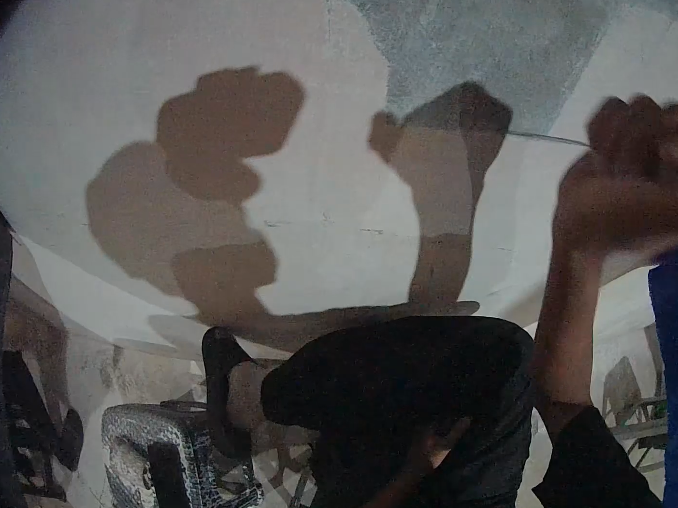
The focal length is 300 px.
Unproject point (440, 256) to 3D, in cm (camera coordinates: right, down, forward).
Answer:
(11.9, 0.3, 33.5)

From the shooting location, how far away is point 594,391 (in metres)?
0.924

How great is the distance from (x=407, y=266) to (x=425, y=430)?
0.262 meters

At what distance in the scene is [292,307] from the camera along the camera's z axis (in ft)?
1.467

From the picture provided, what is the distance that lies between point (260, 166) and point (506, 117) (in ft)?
0.614

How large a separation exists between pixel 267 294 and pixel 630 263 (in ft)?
2.087

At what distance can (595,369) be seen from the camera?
0.972 meters

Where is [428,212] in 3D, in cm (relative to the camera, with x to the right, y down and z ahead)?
(8.3, -3.9, 26.6)

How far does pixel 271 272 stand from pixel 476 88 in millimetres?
303

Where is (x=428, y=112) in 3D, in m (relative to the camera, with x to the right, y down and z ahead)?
(0.056, -0.095, 0.176)

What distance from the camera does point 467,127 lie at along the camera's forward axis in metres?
0.182

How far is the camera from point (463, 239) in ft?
0.992

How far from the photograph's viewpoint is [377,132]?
0.194 metres

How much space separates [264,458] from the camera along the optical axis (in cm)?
79.8

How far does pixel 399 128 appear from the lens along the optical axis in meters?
0.189

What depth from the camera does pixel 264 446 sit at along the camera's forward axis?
81.8 cm
